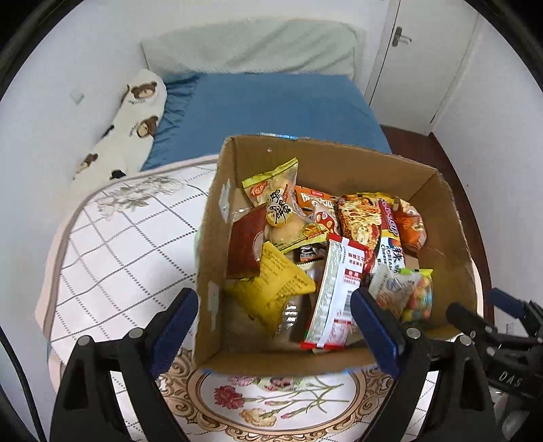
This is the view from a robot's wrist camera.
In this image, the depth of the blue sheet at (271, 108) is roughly 109.3 cm.
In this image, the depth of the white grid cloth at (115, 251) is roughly 25.9 cm.
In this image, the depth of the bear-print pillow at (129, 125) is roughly 86.0 cm.
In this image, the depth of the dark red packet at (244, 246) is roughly 25.7 cm.
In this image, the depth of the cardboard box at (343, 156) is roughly 26.1 cm.
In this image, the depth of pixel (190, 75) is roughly 116.2 cm.
